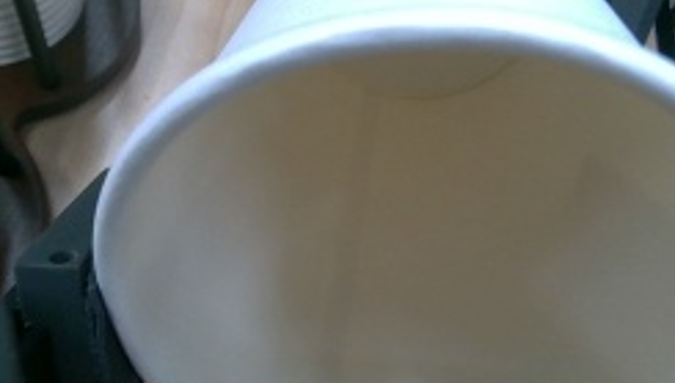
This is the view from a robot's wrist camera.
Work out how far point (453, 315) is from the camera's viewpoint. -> Roughly 0.099 metres from the viewpoint.
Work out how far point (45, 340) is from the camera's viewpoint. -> Roughly 0.069 metres from the viewpoint.
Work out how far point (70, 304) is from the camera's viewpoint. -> Roughly 0.068 metres from the viewpoint.
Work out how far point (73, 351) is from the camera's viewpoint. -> Roughly 0.070 metres from the viewpoint.
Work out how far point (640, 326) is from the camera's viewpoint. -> Roughly 0.078 metres from the viewpoint.
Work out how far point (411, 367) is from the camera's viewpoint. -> Roughly 0.095 metres from the viewpoint.
